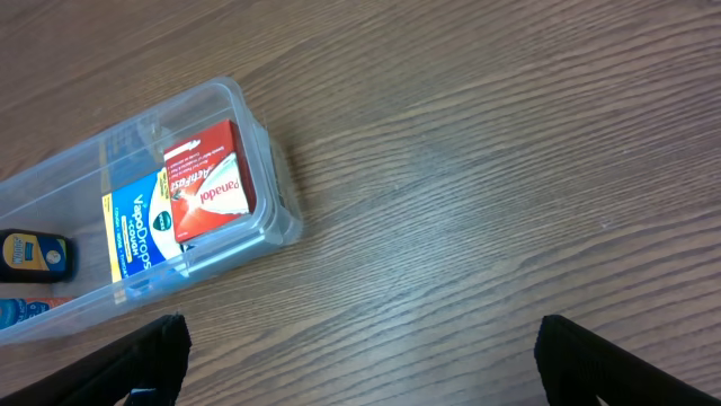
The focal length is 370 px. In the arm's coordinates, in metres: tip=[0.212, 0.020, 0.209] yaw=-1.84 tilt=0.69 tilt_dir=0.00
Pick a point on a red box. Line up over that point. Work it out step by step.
Red box: at (206, 164)
Where the gripper would land: (416, 304)
Gap right in the image ≈ -0.163 m
Gap up in the image ≈ 0.111 m
Image right, in the arm's axes = (cos(yaw), sin(yaw)) = (cos(-1.84), sin(-1.84)) = (-0.266, -0.964)
Image up, in the arm's axes = (-sin(yaw), cos(yaw)) = (0.964, -0.266)
Move = gap right × image right + gap up × image up = -0.163 × (-0.266, -0.964) + 0.111 × (0.964, -0.266) = (0.150, 0.128) m
Target = tip + move = (0.212, 0.020) + (0.150, 0.128) = (0.362, 0.148) m
Length of the move = √(0.150² + 0.128²) = 0.197 m
Lined up to begin with (within 0.02 m)? 0.197 ≥ 0.02, so no
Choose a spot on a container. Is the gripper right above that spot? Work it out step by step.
Container: at (51, 195)
Where the gripper would land: (416, 304)
Gap right in the image ≈ -0.340 m
Gap up in the image ≈ 0.096 m
Image right, in the arm's axes = (cos(yaw), sin(yaw)) = (cos(-1.84), sin(-1.84)) = (-0.266, -0.964)
Image up, in the arm's axes = (-sin(yaw), cos(yaw)) = (0.964, -0.266)
Move = gap right × image right + gap up × image up = -0.340 × (-0.266, -0.964) + 0.096 × (0.964, -0.266) = (0.183, 0.302) m
Target = tip + move = (0.212, 0.020) + (0.183, 0.302) = (0.395, 0.322) m
Length of the move = √(0.183² + 0.302²) = 0.353 m
Lined up (within 0.02 m)? 0.353 ≥ 0.02, so no
